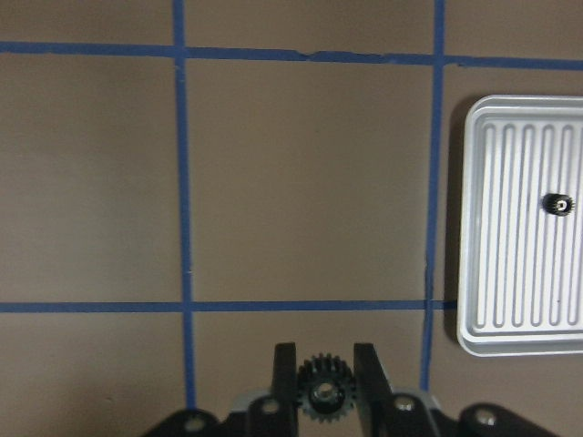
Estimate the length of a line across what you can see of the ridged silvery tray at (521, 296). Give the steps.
Actual span ~ 26.2 cm
Opposite edges: (520, 96), (520, 354)
Span in the image = 354 - 96 = 258 px
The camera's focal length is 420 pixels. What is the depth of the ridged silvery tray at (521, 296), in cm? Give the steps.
Distance = focal length * actual span / span in the image = 420 * 26.2 / 258 = 42.7 cm
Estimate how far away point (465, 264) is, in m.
0.424
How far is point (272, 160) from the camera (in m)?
0.402
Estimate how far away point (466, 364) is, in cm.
44.2
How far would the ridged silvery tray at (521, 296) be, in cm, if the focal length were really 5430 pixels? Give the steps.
Distance = focal length * actual span / span in the image = 5430 * 26.2 / 258 = 551.4 cm
